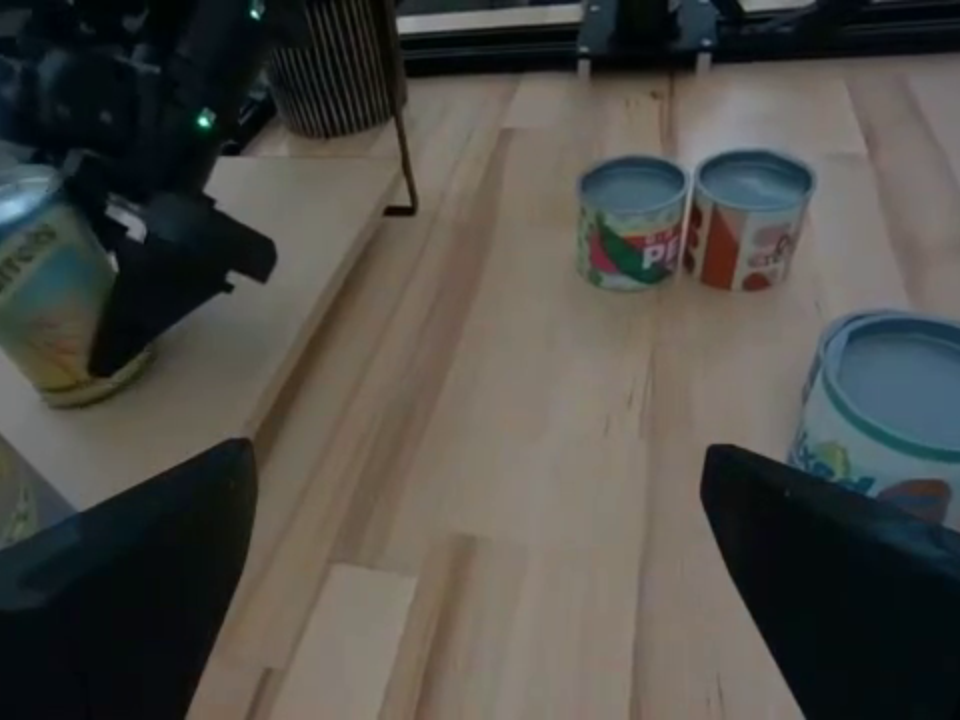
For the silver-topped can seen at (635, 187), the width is 5.9 centimetres.
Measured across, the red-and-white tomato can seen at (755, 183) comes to 6.0 centimetres.
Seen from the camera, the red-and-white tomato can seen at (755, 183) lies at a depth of 37.1 centimetres.
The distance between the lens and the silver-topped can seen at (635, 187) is 38.5 centimetres.
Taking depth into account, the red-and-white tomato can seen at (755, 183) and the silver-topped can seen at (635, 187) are 6.7 centimetres apart.
